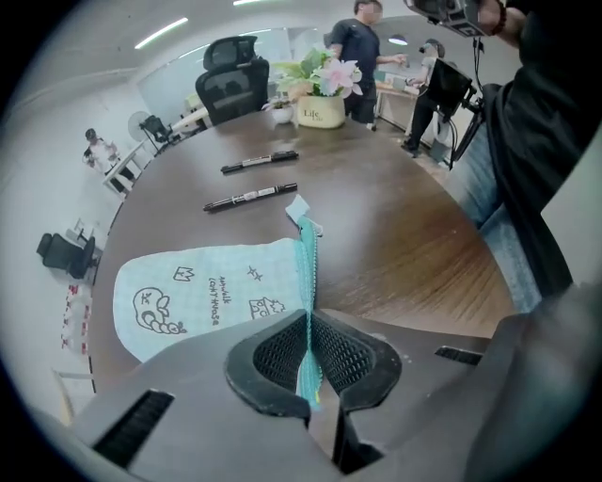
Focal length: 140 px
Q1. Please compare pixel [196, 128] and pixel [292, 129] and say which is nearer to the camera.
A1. pixel [292, 129]

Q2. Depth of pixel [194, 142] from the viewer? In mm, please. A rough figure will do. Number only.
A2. 392

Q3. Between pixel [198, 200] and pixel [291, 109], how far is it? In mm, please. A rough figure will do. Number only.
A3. 369

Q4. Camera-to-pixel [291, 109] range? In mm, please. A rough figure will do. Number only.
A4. 332

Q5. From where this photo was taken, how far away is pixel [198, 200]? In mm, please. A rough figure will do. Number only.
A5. 206

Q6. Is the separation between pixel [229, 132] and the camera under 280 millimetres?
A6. No.

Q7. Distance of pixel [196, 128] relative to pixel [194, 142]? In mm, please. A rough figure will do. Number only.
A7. 593

